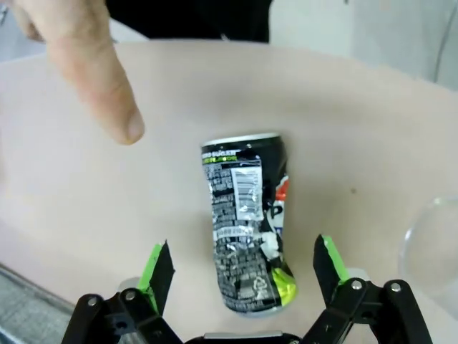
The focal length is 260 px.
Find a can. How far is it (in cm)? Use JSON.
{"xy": [247, 229], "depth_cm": 14.5}
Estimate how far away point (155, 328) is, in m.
0.077
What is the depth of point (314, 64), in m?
0.168
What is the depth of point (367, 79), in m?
0.161
